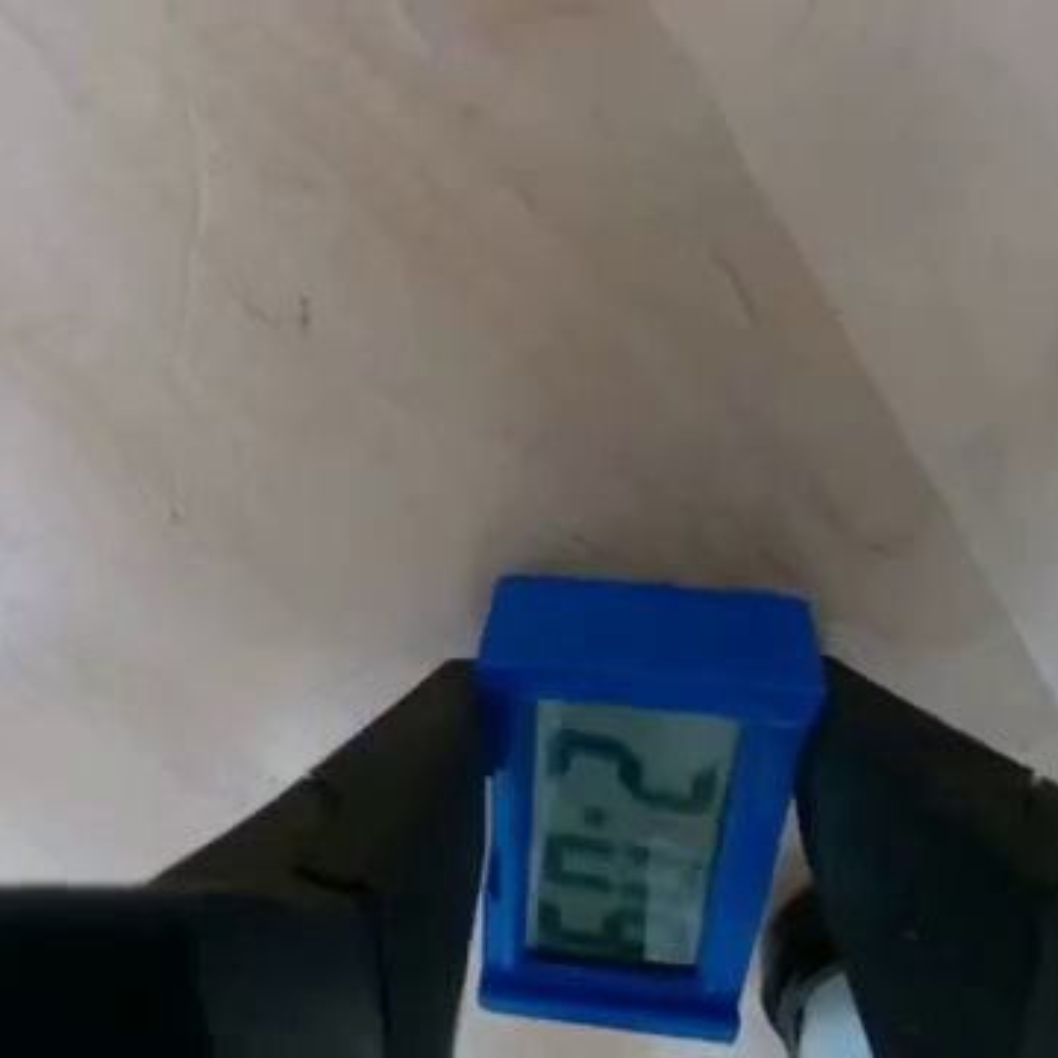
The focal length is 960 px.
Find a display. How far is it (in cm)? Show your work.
Position in the image: (633, 762)
Edges: (534, 827), (719, 842)
Apparent size = √((719 - 534)² + (842 - 827)²) = 186 px
True size ≈ 2.0 cm
Depth = focal length × true size / apparent size = 960 × 2.0 / 186 = 10.3 cm
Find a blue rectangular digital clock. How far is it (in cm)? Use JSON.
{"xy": [650, 680], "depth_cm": 9.3}
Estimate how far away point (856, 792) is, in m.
0.09
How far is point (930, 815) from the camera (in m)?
0.07
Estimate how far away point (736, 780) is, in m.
0.10
